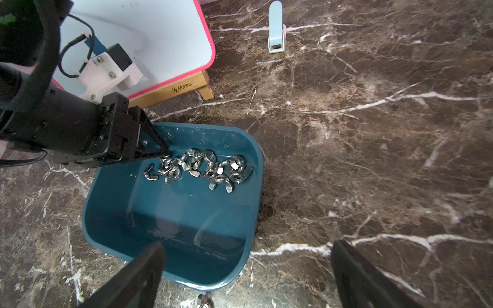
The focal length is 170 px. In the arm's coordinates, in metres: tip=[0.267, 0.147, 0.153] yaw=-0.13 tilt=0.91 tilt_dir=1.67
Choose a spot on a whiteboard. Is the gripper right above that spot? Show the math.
Whiteboard: pixel (160, 30)
Where the gripper would land: (276, 243)
Error right in the image ≈ -0.134 m
Error up in the image ≈ 0.261 m
Image right, in the arm's axes = (cos(yaw), sin(yaw)) = (cos(-0.13), sin(-0.13)) = (0.992, -0.130)
Image up, in the arm's axes = (-sin(yaw), cos(yaw)) = (0.130, 0.992)
Move = error right × image right + error up × image up = -0.134 × (0.992, -0.130) + 0.261 × (0.130, 0.992) = (-0.099, 0.276) m
Goal = tip + move = (0.267, 0.147) + (-0.099, 0.276) = (0.168, 0.423) m
Distance to move = √((-0.099)² + 0.276²) = 0.293 m
Lined up (within 0.02 m)? 0.293 ≥ 0.02, so no
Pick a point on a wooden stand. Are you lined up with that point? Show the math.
Wooden stand: pixel (197, 80)
Where the gripper would land: (276, 243)
Error right in the image ≈ -0.101 m
Error up in the image ≈ 0.220 m
Image right, in the arm's axes = (cos(yaw), sin(yaw)) = (cos(-0.13), sin(-0.13)) = (0.992, -0.130)
Image up, in the arm's axes = (-sin(yaw), cos(yaw)) = (0.130, 0.992)
Move = error right × image right + error up × image up = -0.101 × (0.992, -0.130) + 0.220 × (0.130, 0.992) = (-0.072, 0.231) m
Goal = tip + move = (0.267, 0.147) + (-0.072, 0.231) = (0.195, 0.378) m
Distance to move = √((-0.072)² + 0.231²) = 0.242 m
Lined up (within 0.02 m)? 0.242 ≥ 0.02, so no
